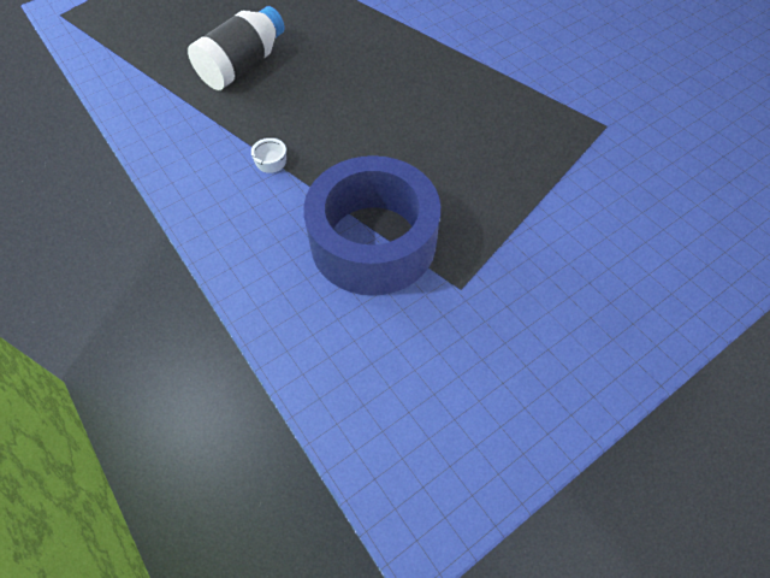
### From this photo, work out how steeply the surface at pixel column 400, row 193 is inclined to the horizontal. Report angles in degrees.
90°

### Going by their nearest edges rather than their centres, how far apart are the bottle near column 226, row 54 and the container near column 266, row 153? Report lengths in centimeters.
9.2 cm

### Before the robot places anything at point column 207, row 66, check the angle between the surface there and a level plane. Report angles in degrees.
90°

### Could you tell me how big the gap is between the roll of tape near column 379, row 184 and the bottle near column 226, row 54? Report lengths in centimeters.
18.8 cm

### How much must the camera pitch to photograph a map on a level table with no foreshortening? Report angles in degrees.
31°

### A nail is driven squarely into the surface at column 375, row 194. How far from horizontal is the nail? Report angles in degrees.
0°

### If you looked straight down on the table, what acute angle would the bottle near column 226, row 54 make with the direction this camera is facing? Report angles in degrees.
37°

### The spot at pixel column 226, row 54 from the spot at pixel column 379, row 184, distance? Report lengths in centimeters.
22.6 cm

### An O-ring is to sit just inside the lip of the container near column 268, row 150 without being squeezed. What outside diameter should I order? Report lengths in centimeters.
2.7 cm

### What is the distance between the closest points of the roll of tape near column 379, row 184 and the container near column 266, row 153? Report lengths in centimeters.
6.6 cm

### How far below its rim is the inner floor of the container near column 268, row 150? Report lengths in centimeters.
1.2 cm

